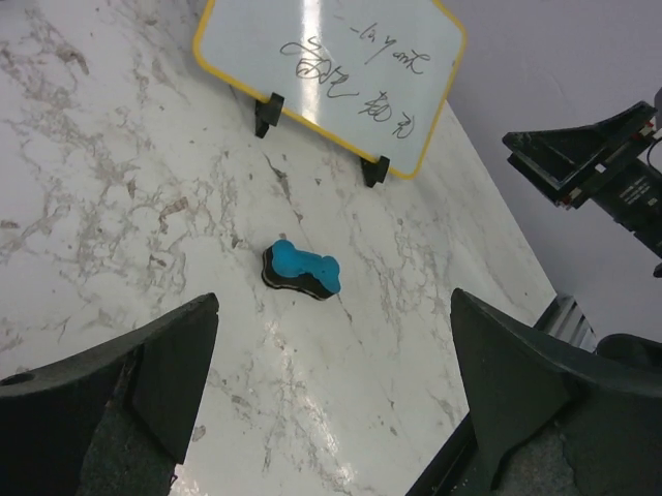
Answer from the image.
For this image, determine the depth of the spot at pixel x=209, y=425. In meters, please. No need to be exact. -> 0.27 m.
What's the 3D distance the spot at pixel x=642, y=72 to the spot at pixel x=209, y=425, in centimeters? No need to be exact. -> 80 cm.
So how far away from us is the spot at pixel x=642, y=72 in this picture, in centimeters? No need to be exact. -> 65 cm.
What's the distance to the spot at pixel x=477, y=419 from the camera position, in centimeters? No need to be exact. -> 11 cm.
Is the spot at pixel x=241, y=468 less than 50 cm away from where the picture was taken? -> Yes.
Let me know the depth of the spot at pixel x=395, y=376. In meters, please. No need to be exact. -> 0.40 m.
